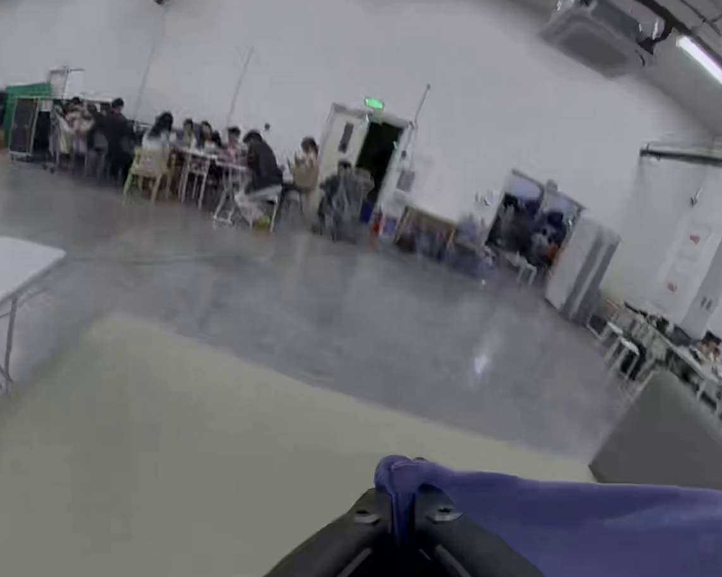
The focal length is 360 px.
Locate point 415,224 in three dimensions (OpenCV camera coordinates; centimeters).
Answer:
(93.6, -114.3, 625.4)

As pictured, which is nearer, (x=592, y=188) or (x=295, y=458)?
(x=295, y=458)

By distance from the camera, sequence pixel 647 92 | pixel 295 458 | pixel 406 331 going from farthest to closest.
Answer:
pixel 647 92
pixel 406 331
pixel 295 458

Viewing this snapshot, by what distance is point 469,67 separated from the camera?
5.642 meters

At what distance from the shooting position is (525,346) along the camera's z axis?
3871 mm

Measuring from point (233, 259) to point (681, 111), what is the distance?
8.771 metres

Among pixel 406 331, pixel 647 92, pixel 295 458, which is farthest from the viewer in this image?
pixel 647 92

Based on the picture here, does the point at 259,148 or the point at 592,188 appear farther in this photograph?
the point at 592,188

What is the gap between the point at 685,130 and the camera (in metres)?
5.115

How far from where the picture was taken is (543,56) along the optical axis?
5335 mm

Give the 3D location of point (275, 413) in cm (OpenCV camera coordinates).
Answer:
(-25.9, 36.3, 101.0)

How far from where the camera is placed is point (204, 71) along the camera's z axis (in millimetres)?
6067

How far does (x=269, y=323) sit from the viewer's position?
8.340 feet

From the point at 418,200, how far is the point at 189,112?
4.939m

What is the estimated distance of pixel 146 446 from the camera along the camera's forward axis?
2.418 feet

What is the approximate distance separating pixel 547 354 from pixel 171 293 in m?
3.932

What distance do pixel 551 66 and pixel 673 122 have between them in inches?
117.68

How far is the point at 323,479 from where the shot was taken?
32.72 inches

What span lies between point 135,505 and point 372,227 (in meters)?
6.403

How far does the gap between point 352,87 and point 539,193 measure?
13.065 feet

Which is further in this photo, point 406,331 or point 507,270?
point 507,270

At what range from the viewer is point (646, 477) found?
837 mm

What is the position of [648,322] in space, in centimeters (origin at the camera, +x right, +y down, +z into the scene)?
(450.6, 41.1, 446.2)
